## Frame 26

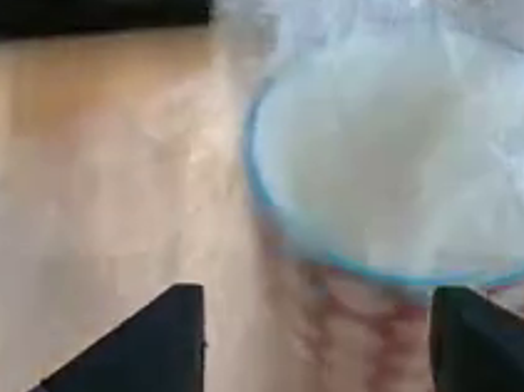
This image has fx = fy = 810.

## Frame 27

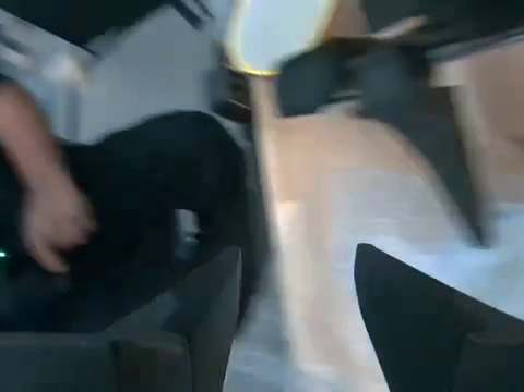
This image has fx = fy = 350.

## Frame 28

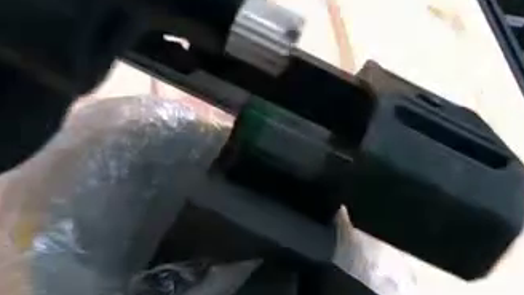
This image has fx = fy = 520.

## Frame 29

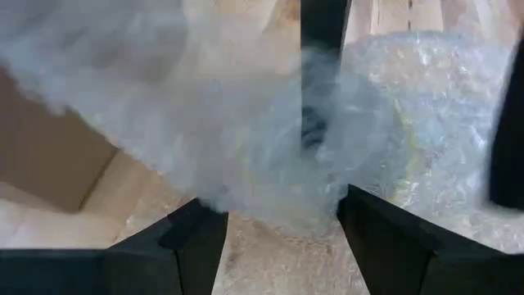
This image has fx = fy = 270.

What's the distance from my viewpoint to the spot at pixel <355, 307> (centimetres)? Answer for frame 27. 28.8 centimeters
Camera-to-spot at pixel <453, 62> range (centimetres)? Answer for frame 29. 27.9 centimeters
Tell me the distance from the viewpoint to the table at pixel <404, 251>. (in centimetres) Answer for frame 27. 27.2 centimeters
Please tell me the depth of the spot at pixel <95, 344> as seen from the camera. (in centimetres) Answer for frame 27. 3.4 centimeters
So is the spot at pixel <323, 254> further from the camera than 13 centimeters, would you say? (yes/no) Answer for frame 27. yes
